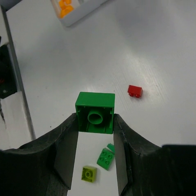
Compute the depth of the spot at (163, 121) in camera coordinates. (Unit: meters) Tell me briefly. Looking through the camera, the spot at (163, 121) is about 0.381 m away.
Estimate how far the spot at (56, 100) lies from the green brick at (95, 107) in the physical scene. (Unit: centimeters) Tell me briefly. The distance from the green brick at (95, 107) to the spot at (56, 100) is 37.9 cm.
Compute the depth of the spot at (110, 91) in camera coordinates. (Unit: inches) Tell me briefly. The estimated depth of the spot at (110, 91) from the camera is 17.3 in.
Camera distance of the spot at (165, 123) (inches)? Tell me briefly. The spot at (165, 123) is at a depth of 14.9 in.
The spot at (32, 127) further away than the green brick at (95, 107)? Yep
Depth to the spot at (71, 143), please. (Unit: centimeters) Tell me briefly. The distance from the camera to the spot at (71, 143) is 10.9 cm.
